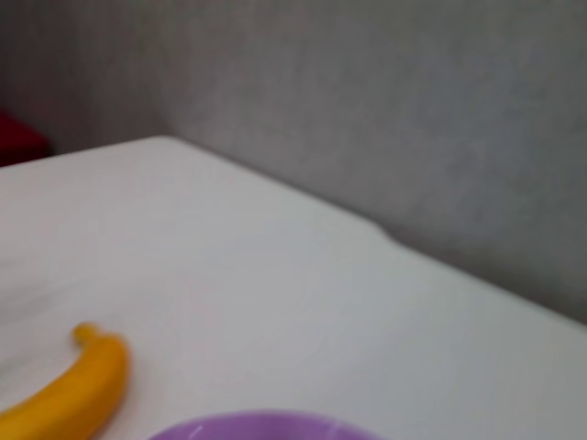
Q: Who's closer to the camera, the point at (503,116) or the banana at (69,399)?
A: the banana at (69,399)
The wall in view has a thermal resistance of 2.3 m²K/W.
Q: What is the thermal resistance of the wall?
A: The wall's thermal resistance is 2.3 m²K/W.
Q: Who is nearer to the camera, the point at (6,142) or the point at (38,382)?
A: the point at (38,382)
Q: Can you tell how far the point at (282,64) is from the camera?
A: 732 mm
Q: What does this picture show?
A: A blurry view of a white tabletop against a grey wall, with a yellow banana at the lower left, part of a round purple object at the bottom and something red at the far left.
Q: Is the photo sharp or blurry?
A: Blurry
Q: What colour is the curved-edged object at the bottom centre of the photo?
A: It is purple.
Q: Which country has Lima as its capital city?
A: Peru
